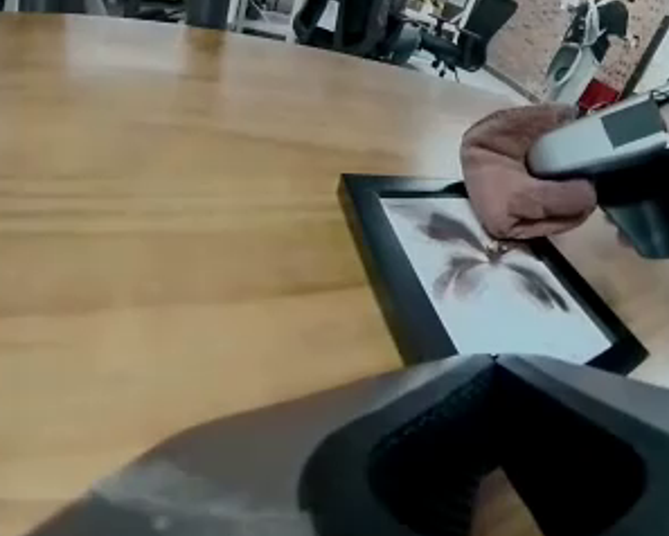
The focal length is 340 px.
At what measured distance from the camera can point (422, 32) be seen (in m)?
2.138

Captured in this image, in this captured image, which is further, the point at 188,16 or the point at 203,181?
the point at 188,16

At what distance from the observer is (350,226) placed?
0.177 m

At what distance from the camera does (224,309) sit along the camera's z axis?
0.137 meters

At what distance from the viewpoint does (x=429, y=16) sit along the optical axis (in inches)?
93.80

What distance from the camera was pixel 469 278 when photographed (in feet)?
0.496

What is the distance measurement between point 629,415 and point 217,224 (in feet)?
0.543

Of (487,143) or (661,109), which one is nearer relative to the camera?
(661,109)

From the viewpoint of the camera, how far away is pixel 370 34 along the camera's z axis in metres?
1.543

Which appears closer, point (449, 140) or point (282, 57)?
point (449, 140)

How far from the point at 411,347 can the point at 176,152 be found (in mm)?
163

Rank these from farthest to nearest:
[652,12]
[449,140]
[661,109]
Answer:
[652,12], [449,140], [661,109]

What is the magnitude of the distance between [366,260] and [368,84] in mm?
261

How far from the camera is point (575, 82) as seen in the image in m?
2.213

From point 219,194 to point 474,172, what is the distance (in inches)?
5.40

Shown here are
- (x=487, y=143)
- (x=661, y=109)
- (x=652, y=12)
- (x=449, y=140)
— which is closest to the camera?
(x=661, y=109)

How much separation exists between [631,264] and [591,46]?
313.0 centimetres

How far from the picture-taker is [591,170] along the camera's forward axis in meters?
0.136

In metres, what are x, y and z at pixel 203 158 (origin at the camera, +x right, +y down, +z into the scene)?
(-0.075, -0.057, 0.194)

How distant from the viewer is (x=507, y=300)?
14.4 centimetres

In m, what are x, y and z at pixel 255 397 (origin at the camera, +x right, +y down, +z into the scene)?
(-0.026, 0.041, 0.117)

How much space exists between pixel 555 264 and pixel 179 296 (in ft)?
0.593

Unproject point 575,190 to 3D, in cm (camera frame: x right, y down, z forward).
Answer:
(12.7, -3.8, 14.7)
